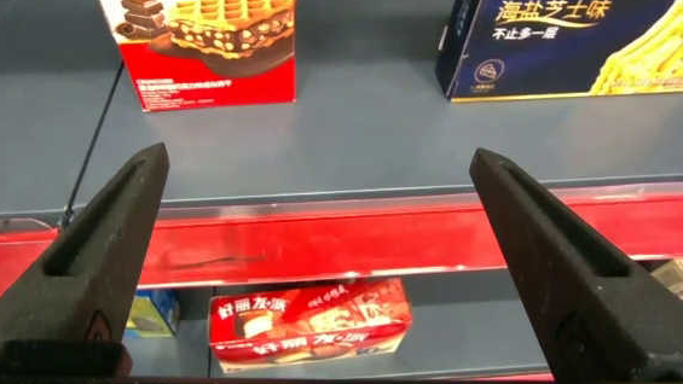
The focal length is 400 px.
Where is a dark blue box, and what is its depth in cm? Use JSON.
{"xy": [562, 25], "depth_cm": 21.8}
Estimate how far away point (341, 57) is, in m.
0.293
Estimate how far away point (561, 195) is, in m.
0.209
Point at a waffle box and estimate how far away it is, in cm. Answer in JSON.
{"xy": [206, 25], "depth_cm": 21.3}
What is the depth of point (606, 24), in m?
0.219
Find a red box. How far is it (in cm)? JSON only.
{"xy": [310, 321], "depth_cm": 46.6}
